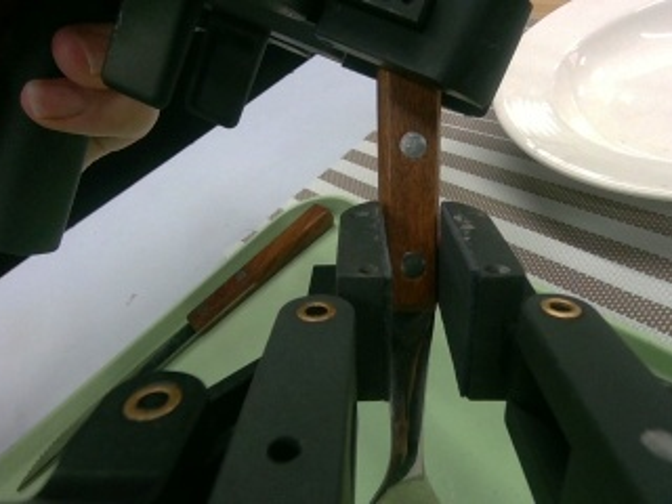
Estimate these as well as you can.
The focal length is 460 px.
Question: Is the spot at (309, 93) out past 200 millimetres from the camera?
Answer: Yes

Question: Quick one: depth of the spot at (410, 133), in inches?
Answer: 3.6 inches

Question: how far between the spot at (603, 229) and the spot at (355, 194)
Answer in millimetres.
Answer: 146 millimetres

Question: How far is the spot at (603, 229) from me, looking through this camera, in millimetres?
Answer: 198 millimetres

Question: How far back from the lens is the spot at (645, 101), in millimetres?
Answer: 230 millimetres

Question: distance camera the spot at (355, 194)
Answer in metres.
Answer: 0.291 metres

